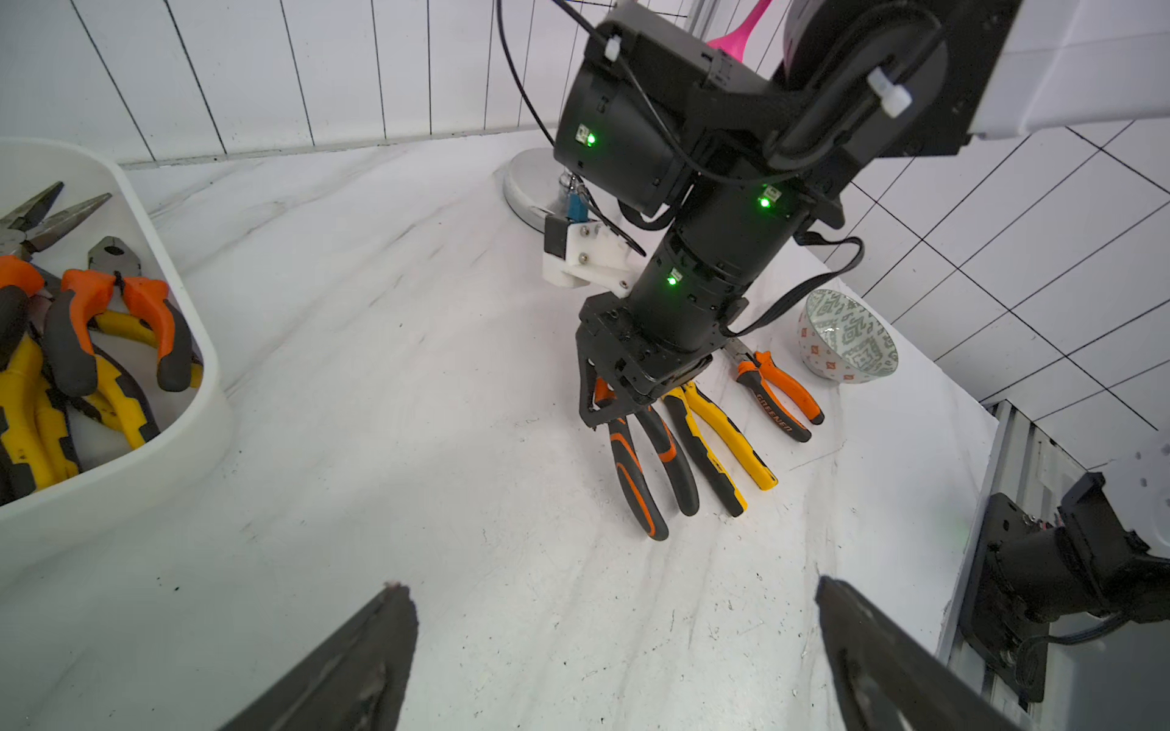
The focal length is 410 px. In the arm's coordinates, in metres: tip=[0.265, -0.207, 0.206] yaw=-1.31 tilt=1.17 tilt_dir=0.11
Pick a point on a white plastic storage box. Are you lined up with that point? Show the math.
White plastic storage box: pixel (128, 480)
Spot straight below the gripper: (497, 672)
Offset right in the picture ≈ -0.186 m
Offset up in the picture ≈ 0.061 m
Picture right, in the arm's axes = (cos(yaw), sin(yaw)) = (cos(-1.31), sin(-1.31)) = (0.258, -0.966)
Picture up, in the arm's axes = (-sin(yaw), cos(yaw)) = (0.966, 0.258)
Move = offset right * picture right + offset up * picture up = -0.186 * (0.258, -0.966) + 0.061 * (0.966, 0.258) = (0.011, 0.195) m
New position = tip + move = (0.265, -0.207) + (0.011, 0.195) = (0.276, -0.012) m
Length of the move = sqrt(0.011^2 + 0.195^2) = 0.195 m
Lined up (within 0.02 m)? 0.195 >= 0.02, so no
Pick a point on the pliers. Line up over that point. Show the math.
Pliers: pixel (757, 369)
Spot straight below the gripper: (497, 672)
Offset right in the picture ≈ 0.226 m
Offset up in the picture ≈ 0.246 m
Picture right, in the arm's axes = (cos(yaw), sin(yaw)) = (cos(-1.31), sin(-1.31)) = (0.258, -0.966)
Picture up, in the arm's axes = (-sin(yaw), cos(yaw)) = (0.966, 0.258)
Move = offset right * picture right + offset up * picture up = 0.226 * (0.258, -0.966) + 0.246 * (0.966, 0.258) = (0.296, -0.155) m
New position = tip + move = (0.265, -0.207) + (0.296, -0.155) = (0.561, -0.362) m
Length of the move = sqrt(0.296^2 + (-0.155)^2) = 0.334 m
Lined up to begin with (within 0.02 m)? 0.334 >= 0.02, so no
